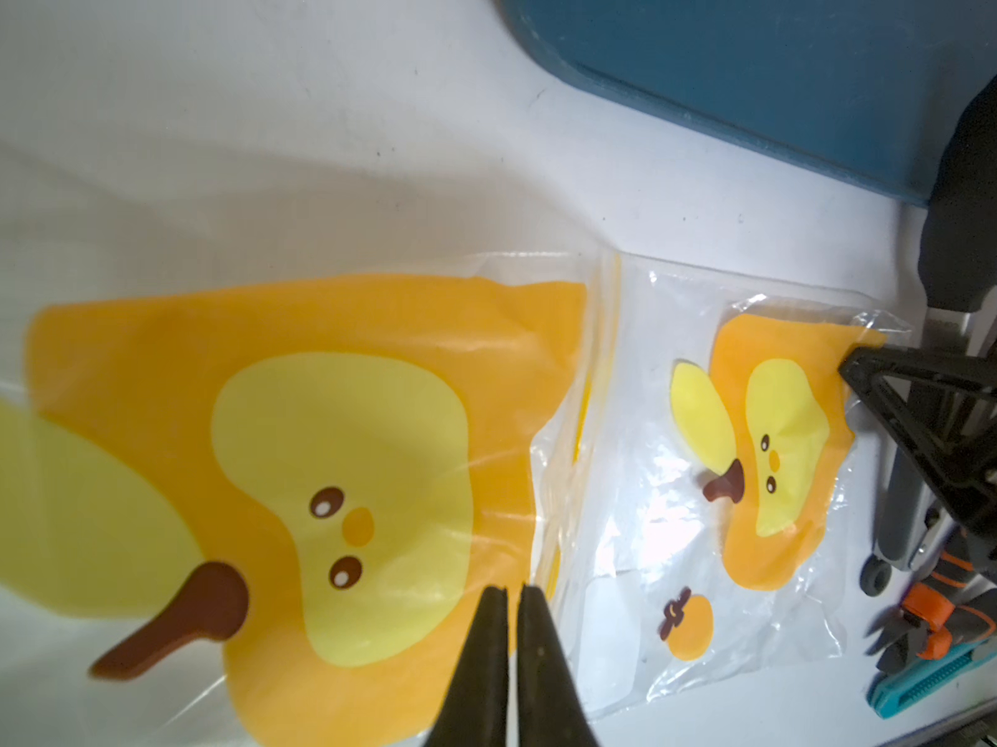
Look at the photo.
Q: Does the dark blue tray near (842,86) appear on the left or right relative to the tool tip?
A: right
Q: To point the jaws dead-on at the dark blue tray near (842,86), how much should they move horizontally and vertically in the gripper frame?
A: 13.1 cm right, 10.8 cm up
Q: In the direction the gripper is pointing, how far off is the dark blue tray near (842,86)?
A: 13.5 cm
